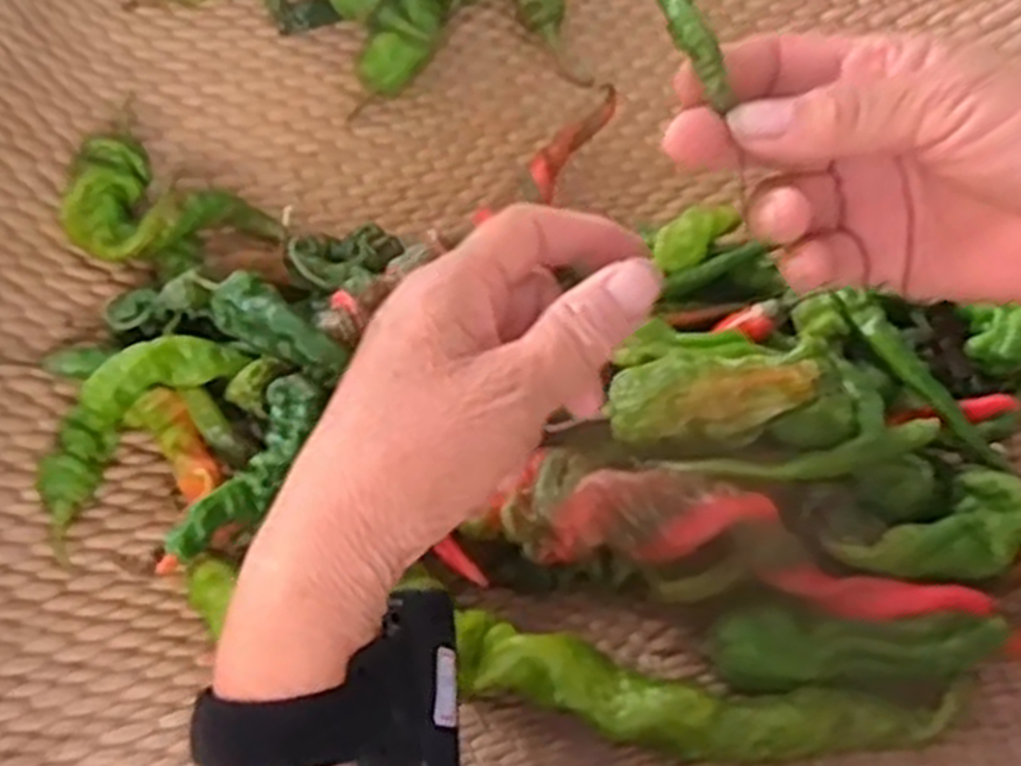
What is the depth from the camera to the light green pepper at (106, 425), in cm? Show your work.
Edge pixels: (245, 354), (54, 548)
Real size parallel to the image plane ≈ 10.8 cm
Size in pixels = √((245 - 54)² + (548 - 354)²) = 272 px
Focal length ≈ 1080 px
Distance = focal length · real size / size in pixels = 1080 · 10.8 / 272 = 42.9 cm
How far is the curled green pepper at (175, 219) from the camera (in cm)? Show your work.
Edge pixels: (92, 136), (278, 241)
Real size parallel to the image plane ≈ 9.8 cm
Size in pixels = √((278 - 92)² + (241 - 136)²) = 214 px
Distance = focal length · real size / size in pixels = 1080 · 9.8 / 214 = 49.5 cm
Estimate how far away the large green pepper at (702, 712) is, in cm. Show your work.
Edge pixels: (457, 645), (945, 729)
Real size parallel to the image plane ≈ 17.2 cm
Size in pixels = √((945 - 457)² + (729 - 645)²) = 495 px
Distance = focal length · real size / size in pixels = 1080 · 17.2 / 495 = 37.5 cm
